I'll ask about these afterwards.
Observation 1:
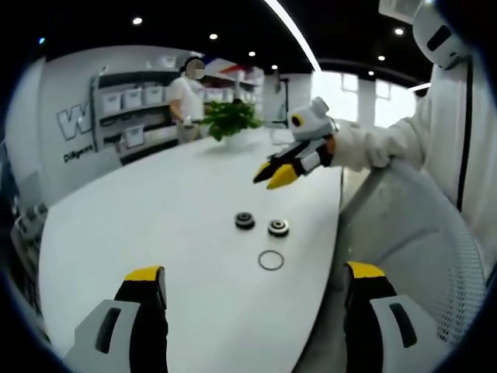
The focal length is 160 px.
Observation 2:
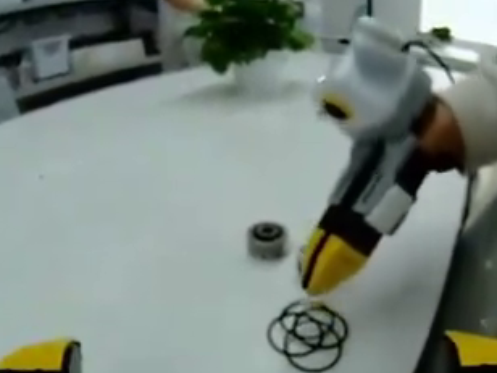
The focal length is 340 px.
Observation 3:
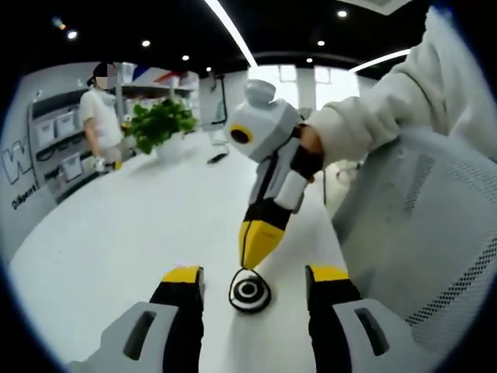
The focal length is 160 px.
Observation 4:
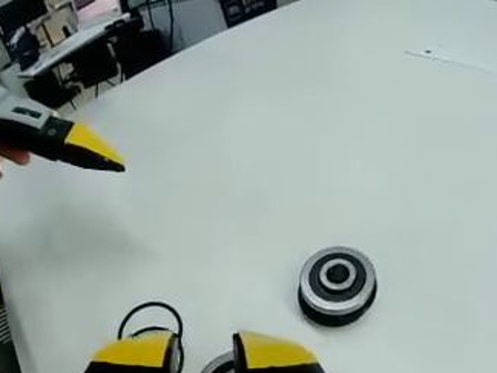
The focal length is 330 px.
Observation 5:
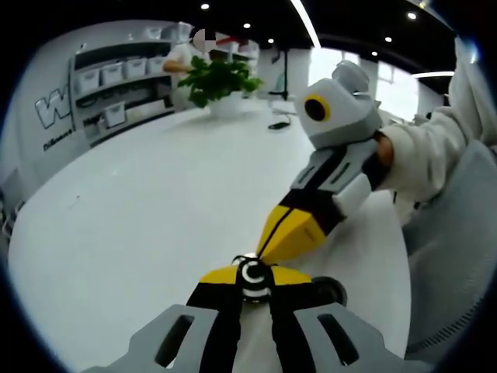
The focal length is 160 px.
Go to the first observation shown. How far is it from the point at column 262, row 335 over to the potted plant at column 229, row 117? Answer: 0.91m
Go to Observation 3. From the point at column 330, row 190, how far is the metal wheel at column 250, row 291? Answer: 2.05m
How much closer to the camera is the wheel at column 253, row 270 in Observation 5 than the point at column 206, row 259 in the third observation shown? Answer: 0.09m
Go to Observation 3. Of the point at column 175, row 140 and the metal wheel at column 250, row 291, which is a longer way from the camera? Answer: the point at column 175, row 140
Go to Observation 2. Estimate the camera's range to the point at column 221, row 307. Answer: 0.28m
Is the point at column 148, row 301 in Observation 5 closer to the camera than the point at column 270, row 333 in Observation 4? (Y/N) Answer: Y
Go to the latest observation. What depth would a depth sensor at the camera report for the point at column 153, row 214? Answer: 0.20m
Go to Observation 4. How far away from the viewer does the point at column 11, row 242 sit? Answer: 0.28m
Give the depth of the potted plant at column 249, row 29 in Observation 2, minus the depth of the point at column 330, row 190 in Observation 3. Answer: -1.10m
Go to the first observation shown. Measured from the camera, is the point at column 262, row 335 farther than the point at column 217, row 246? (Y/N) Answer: N
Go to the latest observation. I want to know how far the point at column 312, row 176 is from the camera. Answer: 0.14m
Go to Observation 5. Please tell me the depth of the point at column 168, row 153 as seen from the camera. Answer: 0.37m
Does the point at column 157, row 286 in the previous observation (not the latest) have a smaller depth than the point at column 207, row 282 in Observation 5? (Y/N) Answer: N
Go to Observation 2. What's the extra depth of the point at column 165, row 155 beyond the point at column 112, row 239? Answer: 0.21m
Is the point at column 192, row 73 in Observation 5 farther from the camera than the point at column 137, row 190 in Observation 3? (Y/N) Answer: Y
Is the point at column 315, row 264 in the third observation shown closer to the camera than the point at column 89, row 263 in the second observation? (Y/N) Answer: Y
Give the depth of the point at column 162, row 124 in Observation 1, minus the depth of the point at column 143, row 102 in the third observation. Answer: 0.41m
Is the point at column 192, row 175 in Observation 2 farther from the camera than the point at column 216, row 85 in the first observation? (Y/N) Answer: N
